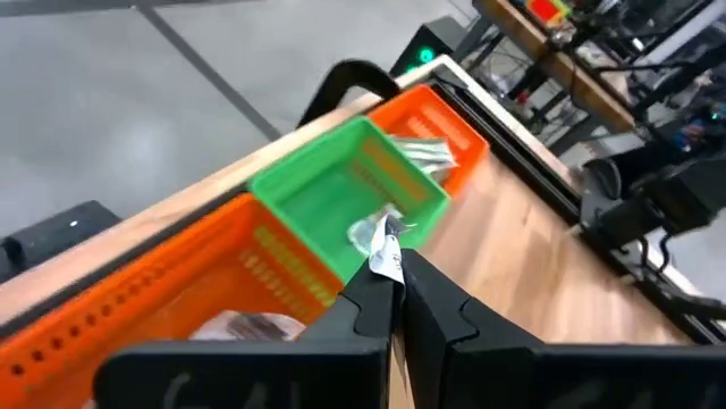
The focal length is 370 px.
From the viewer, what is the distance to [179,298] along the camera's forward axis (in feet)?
0.730

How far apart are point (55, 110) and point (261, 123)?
0.688 metres

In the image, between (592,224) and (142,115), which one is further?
(142,115)

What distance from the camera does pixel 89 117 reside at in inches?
46.83

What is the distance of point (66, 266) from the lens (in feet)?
0.662

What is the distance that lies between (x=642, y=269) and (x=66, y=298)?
679mm

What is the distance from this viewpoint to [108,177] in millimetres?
1112

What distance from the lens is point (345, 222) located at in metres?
0.330

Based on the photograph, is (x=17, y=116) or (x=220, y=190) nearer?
(x=220, y=190)

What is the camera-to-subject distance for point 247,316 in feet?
0.750

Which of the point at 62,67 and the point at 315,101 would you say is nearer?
the point at 315,101

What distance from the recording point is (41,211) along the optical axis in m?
0.970

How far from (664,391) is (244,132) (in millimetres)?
1590

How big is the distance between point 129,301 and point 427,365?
17.1 centimetres

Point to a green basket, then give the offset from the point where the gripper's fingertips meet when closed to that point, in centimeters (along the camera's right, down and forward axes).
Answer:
[342,198], offset (-3.2, -2.8, 23.3)

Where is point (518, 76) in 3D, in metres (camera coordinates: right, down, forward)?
(1.155, -0.981, 2.745)

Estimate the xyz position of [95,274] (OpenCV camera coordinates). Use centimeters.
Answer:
(-15.2, 3.8, 20.5)

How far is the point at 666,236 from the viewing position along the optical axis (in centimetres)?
51.6

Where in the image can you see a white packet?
(385, 241)
